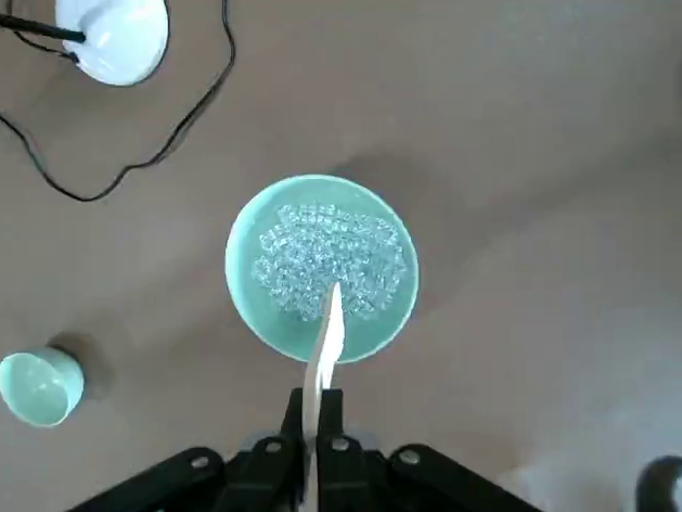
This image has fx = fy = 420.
Give me the direct distance from the short light-beige wooden spoon at <324, 341> to the spot at <459, 157>. Use centimeters. approximately 34.7 centimetres
How much distance separates the camera from the short light-beige wooden spoon at <324, 341>? Use centimeters. approximately 17.3 centimetres
For this image, determine the depth of the spot at <72, 46>. Use centimeters. approximately 48.1 centimetres
